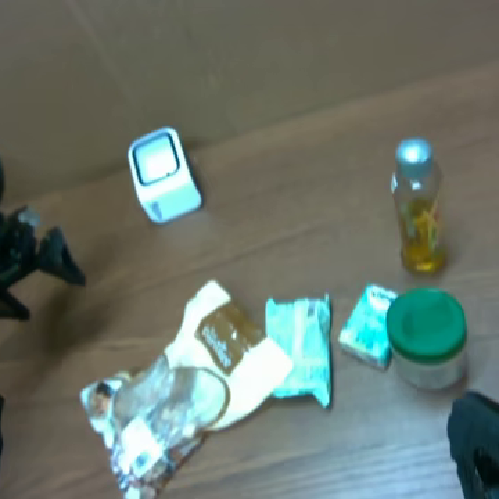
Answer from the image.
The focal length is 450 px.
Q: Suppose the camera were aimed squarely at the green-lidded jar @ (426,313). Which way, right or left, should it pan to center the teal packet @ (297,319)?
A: left
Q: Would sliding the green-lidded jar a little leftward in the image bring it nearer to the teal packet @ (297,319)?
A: yes
